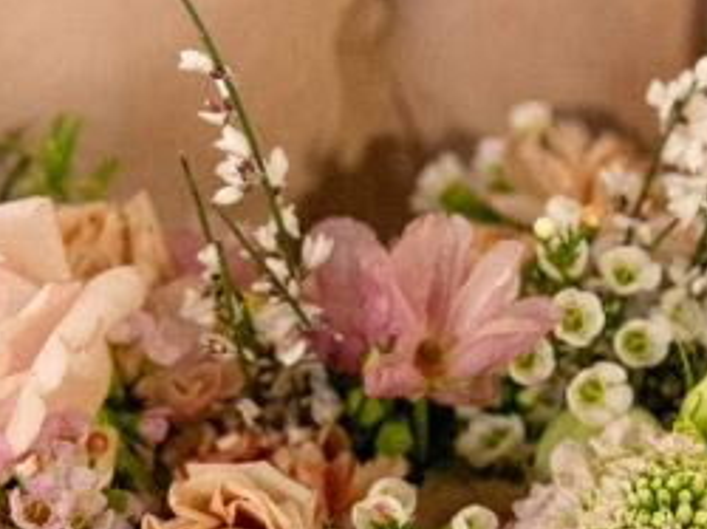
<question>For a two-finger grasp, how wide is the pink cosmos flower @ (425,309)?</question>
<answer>~2 inches</answer>
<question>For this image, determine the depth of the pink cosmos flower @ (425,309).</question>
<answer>~24 inches</answer>
